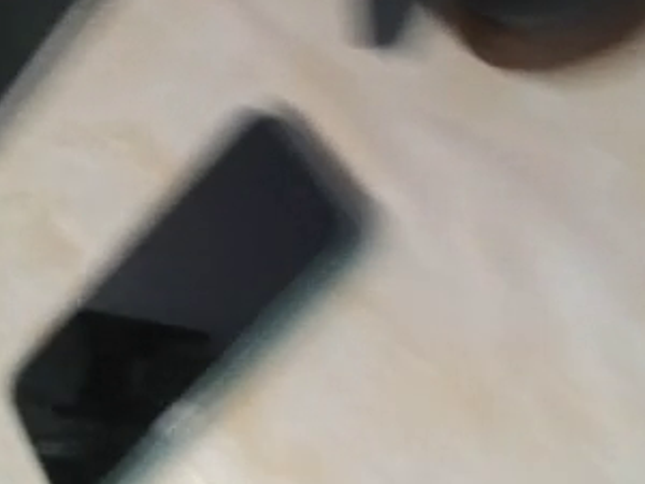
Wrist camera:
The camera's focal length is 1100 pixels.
From this vantage point, how far off is the spot at [373, 125]?
[A] 577 millimetres [B] 348 millimetres
B
Please compute the straight-line distance between the spot at [454, 274] and the spot at [428, 472].
[A] 12 millimetres [B] 21 millimetres [C] 35 millimetres [D] 58 millimetres
D
how far the spot at [626, 48] from the spot at [459, 54]
[A] 34 millimetres [B] 54 millimetres
B
How far are the spot at [297, 261] and the spot at [373, 125] from each other?
[A] 50 millimetres [B] 107 millimetres
A
Give me the depth of the spot at [459, 54].
[A] 198 millimetres [B] 338 millimetres
B
How far is the spot at [454, 274] from where the picture was taken?
[A] 321 millimetres [B] 527 millimetres
A
How far does the spot at [297, 261] lie from the point of view of this shot?
[A] 686 millimetres [B] 340 millimetres
B
